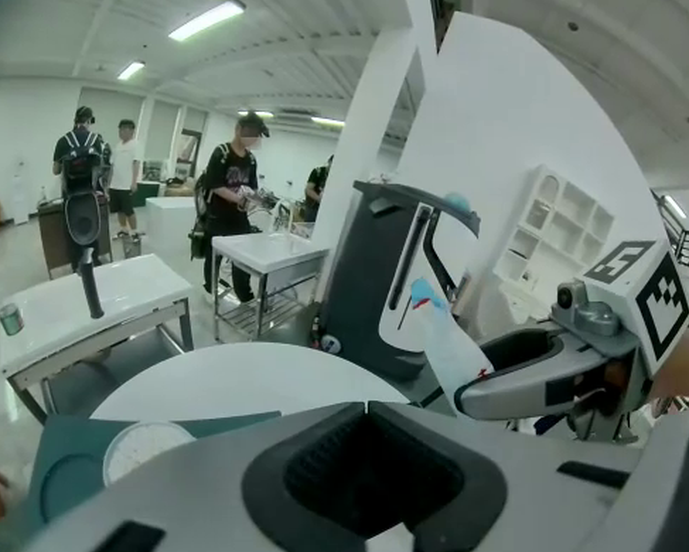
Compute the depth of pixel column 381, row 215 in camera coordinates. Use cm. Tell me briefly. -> Pixel column 381, row 215 is at a depth of 109.2 centimetres.
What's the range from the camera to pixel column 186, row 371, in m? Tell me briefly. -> The camera is separated from pixel column 186, row 371 by 0.271 metres.
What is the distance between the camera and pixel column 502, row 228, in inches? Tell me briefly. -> Pixel column 502, row 228 is at a depth of 79.9 inches.
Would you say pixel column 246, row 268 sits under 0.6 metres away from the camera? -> Nope
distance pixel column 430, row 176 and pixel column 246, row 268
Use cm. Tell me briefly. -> Pixel column 430, row 176 and pixel column 246, row 268 sit about 219.5 centimetres from each other.
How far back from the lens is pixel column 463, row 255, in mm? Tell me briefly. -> From where the picture was taken, pixel column 463, row 255 is about 1076 millimetres away.
